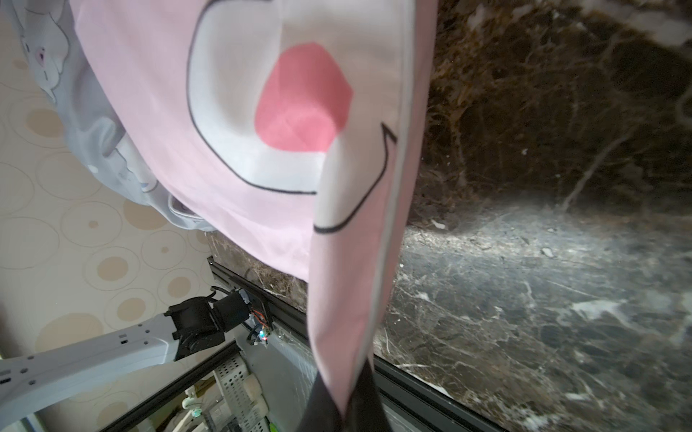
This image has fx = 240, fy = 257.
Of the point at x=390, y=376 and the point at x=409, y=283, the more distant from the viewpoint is the point at x=390, y=376.
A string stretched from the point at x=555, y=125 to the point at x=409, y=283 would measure 0.131 meters.
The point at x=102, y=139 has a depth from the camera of 0.257 meters.
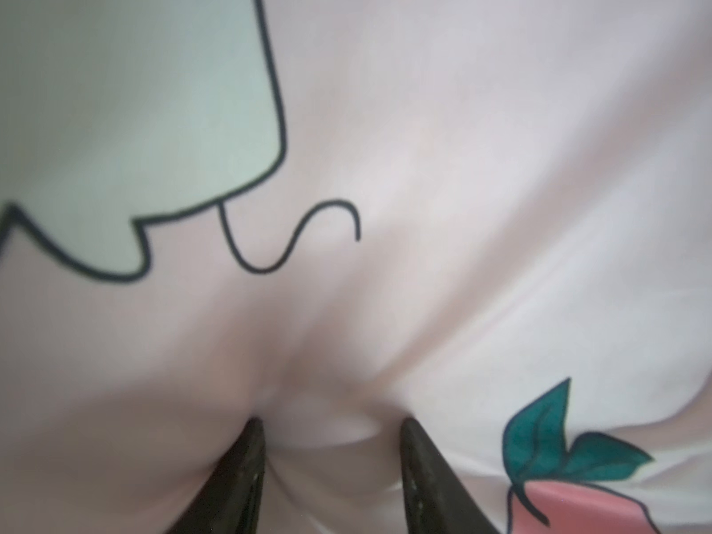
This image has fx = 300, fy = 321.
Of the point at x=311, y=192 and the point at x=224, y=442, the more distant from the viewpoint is the point at x=224, y=442.
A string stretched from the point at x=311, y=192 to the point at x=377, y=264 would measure 0.024 meters.
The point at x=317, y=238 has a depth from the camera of 0.071 meters.
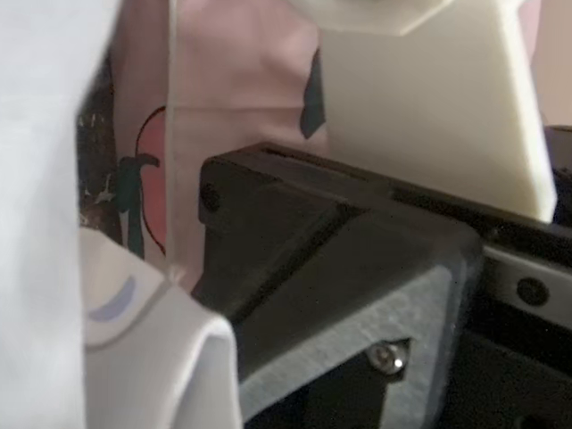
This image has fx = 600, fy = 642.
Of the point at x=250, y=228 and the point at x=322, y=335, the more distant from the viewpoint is the point at x=250, y=228.
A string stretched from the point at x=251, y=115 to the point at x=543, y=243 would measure 0.088 meters.
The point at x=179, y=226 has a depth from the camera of 0.210 meters.
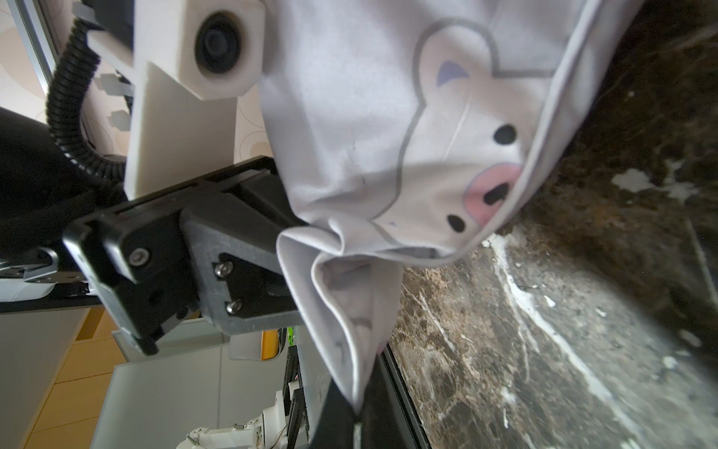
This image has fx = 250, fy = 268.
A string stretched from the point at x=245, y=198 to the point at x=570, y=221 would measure 0.151 meters.
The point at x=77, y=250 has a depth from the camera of 0.092 meters.
